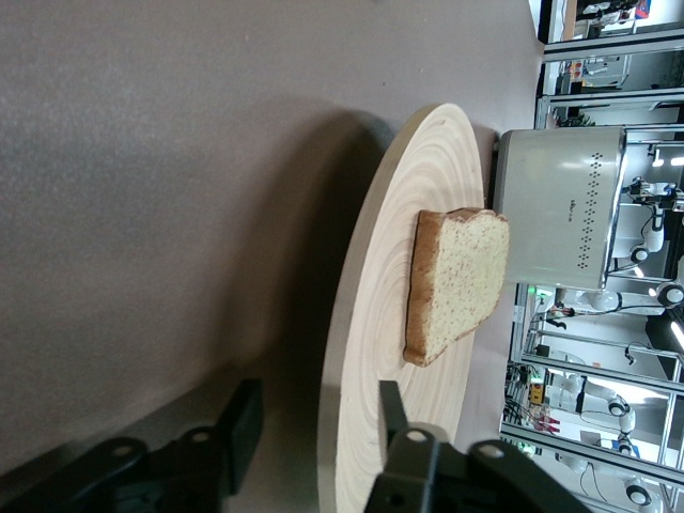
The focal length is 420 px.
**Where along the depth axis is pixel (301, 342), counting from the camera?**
around 20.9 cm

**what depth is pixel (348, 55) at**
around 21.9 cm

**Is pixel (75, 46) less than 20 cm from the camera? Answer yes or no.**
yes

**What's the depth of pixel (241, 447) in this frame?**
around 13.1 cm

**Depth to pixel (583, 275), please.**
around 60.9 cm

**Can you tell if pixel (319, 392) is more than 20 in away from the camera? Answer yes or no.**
no

